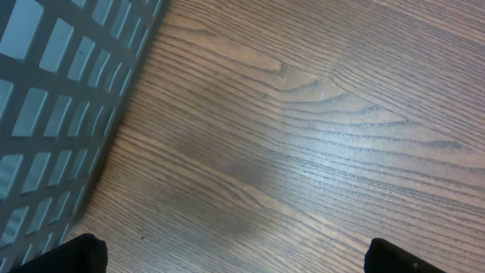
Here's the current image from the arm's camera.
What lateral offset separates the grey plastic basket at (38, 111) from the gripper's fingertips? No need to be exact. 0.10 m to the left
0.04 m forward along the gripper axis — would that still leave it short of the grey plastic basket at (38, 111)? (yes/no) Yes
From the wrist camera's point of view, how high or low is the grey plastic basket at (38, 111) relative to the gripper's aim? No need to be exact. 0.03 m up
